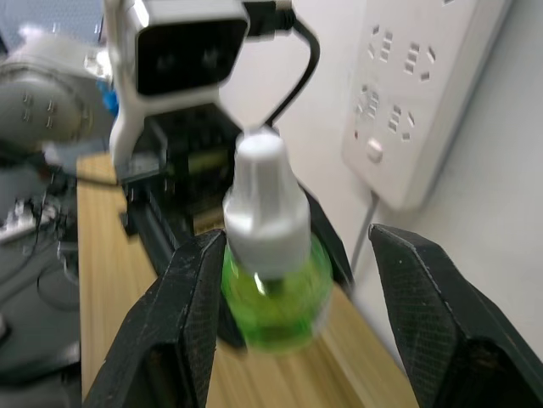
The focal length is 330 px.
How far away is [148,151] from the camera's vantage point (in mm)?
152

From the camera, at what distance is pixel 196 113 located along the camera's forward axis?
6.00 inches

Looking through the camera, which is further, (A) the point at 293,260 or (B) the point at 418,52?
(B) the point at 418,52

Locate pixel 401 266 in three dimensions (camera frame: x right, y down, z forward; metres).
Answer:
(0.032, 0.016, 0.080)

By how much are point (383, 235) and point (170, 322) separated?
0.061 m

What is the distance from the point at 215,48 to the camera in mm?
128

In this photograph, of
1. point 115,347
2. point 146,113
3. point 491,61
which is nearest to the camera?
point 115,347

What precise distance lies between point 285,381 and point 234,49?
28.7 cm

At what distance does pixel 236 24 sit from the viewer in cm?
12.3

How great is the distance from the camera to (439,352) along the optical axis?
0.209ft

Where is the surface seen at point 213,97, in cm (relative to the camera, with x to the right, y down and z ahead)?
(-2.7, -4.9, 15.7)

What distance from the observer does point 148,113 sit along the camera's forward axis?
14.6cm

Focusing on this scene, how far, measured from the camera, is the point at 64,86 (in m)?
0.197

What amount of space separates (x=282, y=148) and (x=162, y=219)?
0.266 ft

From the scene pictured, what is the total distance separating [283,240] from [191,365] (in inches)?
1.76

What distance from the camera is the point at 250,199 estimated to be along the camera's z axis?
0.306 ft

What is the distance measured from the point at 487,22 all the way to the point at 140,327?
0.754 feet

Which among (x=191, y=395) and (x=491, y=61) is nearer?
(x=191, y=395)

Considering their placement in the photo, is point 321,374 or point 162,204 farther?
point 321,374

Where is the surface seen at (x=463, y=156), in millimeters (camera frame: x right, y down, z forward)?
(132, -30, 227)

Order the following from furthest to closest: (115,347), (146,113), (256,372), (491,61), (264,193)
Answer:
(256,372) → (491,61) → (146,113) → (264,193) → (115,347)

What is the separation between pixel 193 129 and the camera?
15.0 cm
